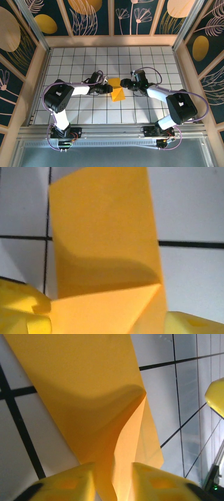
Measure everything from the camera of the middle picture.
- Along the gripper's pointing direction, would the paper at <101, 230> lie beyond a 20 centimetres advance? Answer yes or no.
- No
